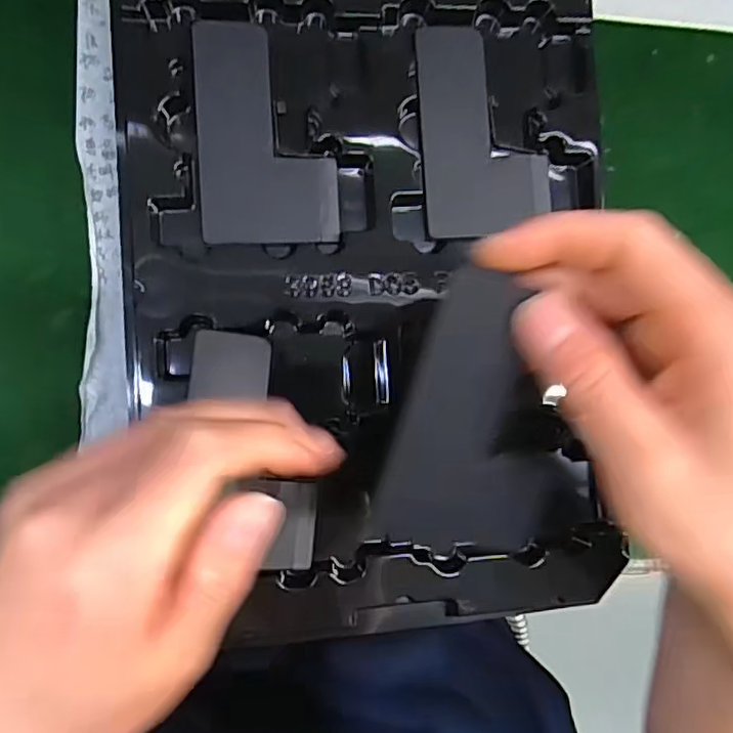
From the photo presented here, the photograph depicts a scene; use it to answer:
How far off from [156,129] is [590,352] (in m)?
0.193

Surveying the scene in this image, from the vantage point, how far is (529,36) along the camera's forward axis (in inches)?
11.43

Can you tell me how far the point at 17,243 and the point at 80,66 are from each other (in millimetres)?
91

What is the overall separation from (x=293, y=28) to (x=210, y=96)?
0.049 metres

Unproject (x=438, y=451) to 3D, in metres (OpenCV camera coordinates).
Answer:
(0.024, 0.029, 0.206)

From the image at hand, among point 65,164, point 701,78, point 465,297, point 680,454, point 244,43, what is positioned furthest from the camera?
point 701,78

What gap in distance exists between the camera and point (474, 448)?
206mm

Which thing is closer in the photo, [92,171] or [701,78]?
[92,171]

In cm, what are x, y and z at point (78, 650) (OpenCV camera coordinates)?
(-7.6, 7.5, 16.3)

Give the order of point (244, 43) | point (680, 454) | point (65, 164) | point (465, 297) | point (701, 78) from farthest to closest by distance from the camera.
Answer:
1. point (701, 78)
2. point (65, 164)
3. point (244, 43)
4. point (465, 297)
5. point (680, 454)

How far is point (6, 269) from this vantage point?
0.961 ft

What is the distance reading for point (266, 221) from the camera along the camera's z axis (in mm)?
266

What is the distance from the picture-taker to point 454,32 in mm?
281

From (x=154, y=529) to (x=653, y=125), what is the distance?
333 millimetres

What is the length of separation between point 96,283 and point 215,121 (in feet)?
0.317

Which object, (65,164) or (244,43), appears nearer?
(244,43)

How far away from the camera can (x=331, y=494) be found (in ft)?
0.884

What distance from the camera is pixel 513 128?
28.3 cm

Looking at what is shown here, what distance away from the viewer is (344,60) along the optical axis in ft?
0.901

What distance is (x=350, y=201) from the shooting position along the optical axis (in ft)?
0.895

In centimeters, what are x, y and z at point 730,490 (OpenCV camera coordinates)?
(9.8, 3.4, 16.7)

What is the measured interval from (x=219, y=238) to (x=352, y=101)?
0.086 meters
